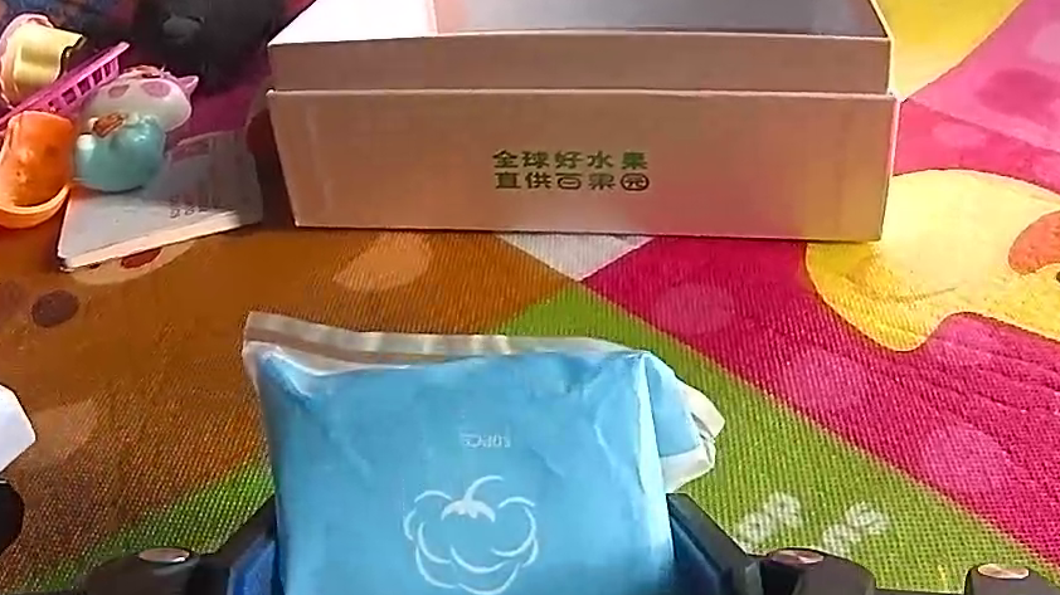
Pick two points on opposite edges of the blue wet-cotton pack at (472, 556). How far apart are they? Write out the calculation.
Actual span ≈ 5.1 cm
Endpoints: (276, 542), (677, 571)
Apparent span = √((677 − 276)² + (571 − 542)²) = 402 px
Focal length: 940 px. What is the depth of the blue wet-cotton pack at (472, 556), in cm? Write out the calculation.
Distance = focal length × actual span ÷ apparent span = 940 × 5.1 ÷ 402 = 11.9 cm
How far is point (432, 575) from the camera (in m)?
0.11
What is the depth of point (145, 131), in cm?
34.9
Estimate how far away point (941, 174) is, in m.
0.31
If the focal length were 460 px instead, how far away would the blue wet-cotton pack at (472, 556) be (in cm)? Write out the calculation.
Distance = focal length × actual span ÷ apparent span = 460 × 5.1 ÷ 402 = 5.8 cm
